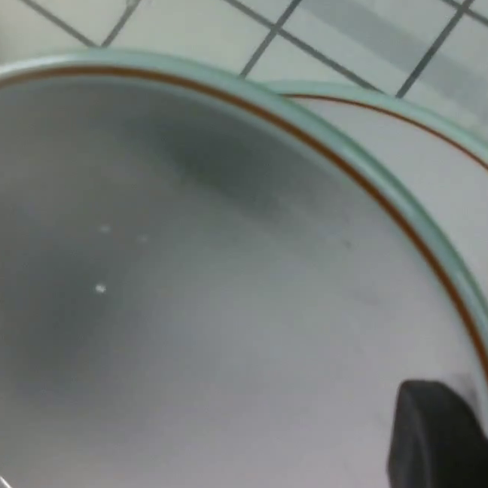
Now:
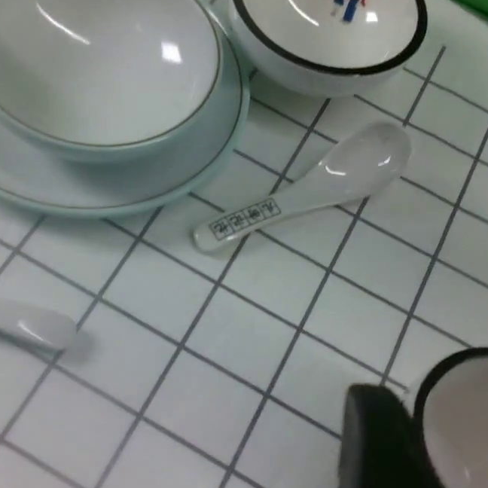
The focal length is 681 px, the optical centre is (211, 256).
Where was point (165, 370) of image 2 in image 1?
out of view
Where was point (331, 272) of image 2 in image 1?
out of view
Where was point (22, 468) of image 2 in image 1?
out of view
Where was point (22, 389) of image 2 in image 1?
out of view
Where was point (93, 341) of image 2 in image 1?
out of view
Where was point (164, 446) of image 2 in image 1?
out of view
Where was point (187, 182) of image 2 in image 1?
out of view
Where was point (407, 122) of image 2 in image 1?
out of view
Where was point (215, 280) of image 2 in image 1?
out of view
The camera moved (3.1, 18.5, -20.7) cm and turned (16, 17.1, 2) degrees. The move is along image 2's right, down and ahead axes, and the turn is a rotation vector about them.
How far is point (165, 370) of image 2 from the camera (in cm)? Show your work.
Match in image 1: out of view, so can't triangulate
Estimated depth ≈ 32.5 cm
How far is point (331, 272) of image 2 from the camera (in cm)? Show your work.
Match in image 1: out of view, so can't triangulate
Estimated depth ≈ 36.3 cm
